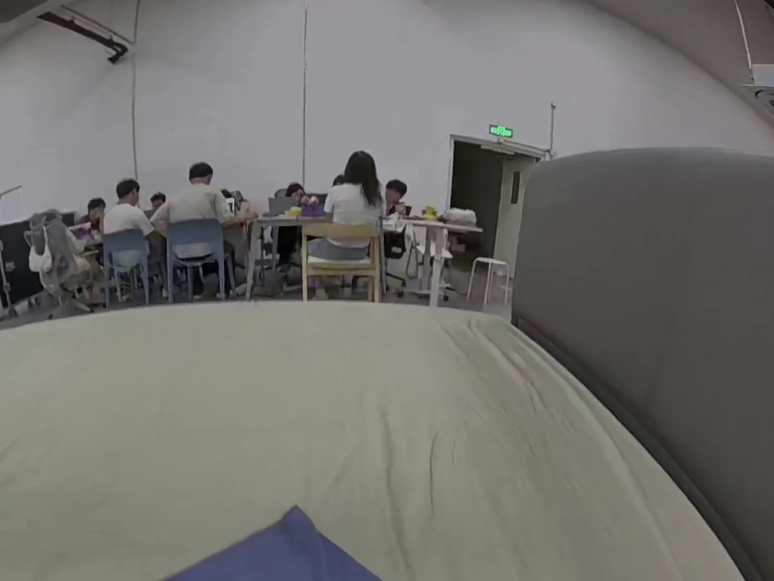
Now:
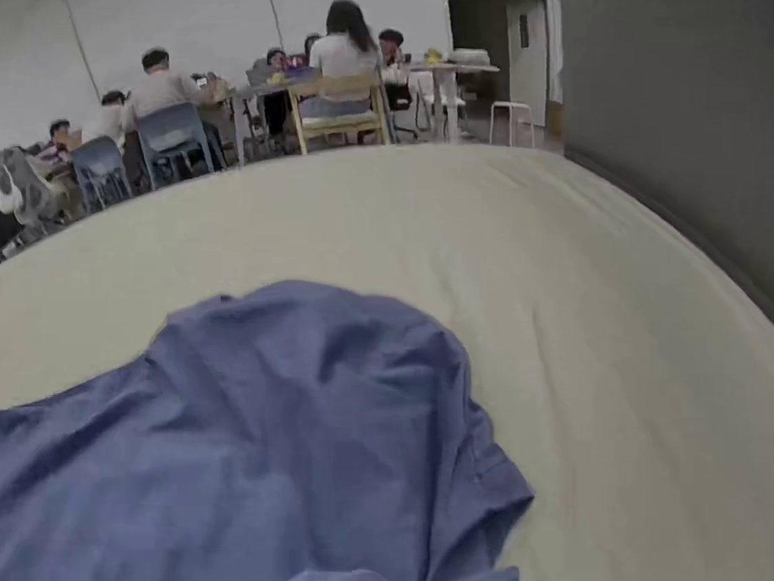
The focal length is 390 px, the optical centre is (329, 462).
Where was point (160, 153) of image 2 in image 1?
[181, 259]
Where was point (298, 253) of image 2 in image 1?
[292, 383]
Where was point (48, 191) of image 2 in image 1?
[75, 265]
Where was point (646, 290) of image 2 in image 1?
[520, 422]
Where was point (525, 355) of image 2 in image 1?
[417, 456]
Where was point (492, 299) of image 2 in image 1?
[407, 425]
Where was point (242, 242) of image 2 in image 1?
[255, 368]
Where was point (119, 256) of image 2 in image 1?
[159, 354]
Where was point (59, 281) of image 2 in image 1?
[106, 358]
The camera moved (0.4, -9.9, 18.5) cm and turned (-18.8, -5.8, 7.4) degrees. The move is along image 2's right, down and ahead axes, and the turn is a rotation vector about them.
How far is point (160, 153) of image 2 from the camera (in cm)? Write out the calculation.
Match in image 1: (181, 259)
Lens distortion: too large to triangulate
Depth by eye: about 200.6 cm
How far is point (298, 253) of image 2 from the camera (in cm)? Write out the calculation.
Match in image 1: (292, 383)
Lens distortion: too large to triangulate
Depth by eye: about 39.3 cm
